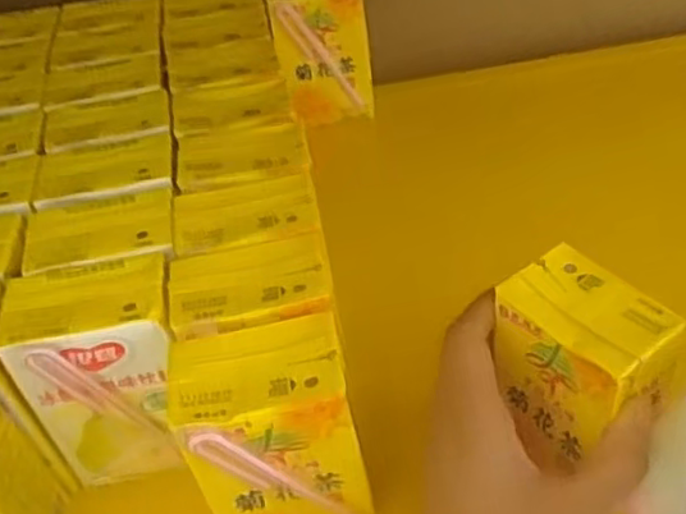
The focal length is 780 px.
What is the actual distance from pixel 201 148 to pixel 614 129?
0.358 meters

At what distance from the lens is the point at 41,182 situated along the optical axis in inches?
15.38

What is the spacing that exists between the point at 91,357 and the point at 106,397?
0.025 metres

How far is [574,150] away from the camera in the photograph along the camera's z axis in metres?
0.616

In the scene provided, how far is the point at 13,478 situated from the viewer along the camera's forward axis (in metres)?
0.330

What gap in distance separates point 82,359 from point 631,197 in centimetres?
43.4

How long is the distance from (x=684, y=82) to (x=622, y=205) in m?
0.108

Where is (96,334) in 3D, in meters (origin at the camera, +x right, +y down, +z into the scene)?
(-0.096, 0.030, 0.317)

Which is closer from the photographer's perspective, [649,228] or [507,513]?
[507,513]

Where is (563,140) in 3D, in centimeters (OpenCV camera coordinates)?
(18.0, -9.6, 61.9)

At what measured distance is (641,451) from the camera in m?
0.275

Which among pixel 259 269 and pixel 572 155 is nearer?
pixel 259 269

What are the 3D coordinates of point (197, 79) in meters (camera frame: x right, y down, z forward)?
(-0.080, -0.099, 0.447)

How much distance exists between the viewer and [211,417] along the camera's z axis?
0.913 ft

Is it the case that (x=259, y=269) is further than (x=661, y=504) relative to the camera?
Yes

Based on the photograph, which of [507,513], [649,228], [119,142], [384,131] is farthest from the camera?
[384,131]

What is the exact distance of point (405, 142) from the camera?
64.6cm

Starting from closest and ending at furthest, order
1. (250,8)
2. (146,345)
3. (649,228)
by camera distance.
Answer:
(146,345)
(250,8)
(649,228)

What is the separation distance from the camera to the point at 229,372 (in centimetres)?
29.4

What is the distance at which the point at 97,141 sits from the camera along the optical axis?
41.4 centimetres

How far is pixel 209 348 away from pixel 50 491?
0.118 metres

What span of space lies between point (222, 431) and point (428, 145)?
16.37 inches

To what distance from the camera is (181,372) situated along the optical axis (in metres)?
0.295
